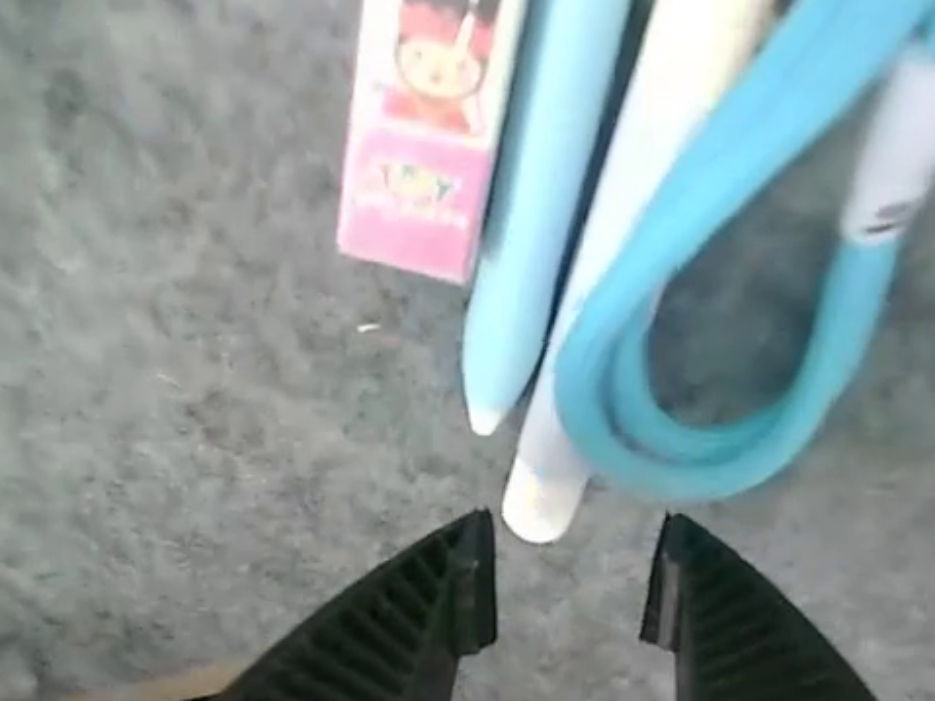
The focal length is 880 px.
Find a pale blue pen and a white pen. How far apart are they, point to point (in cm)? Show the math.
Pale blue pen: at (549, 172), depth ≈ 11.2 cm
White pen: at (627, 170), depth ≈ 11.1 cm
Difference in the image plane ≈ 1.0 cm
Depth difference = 11.2 - 11.1 = 0.1 cm
Straight-line distance = √(difference in the image plane² + depth difference²) = √(1.0² + 0.1²) = 1.0 cm
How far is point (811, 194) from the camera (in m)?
0.116
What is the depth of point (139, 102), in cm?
11.8
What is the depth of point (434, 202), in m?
0.107
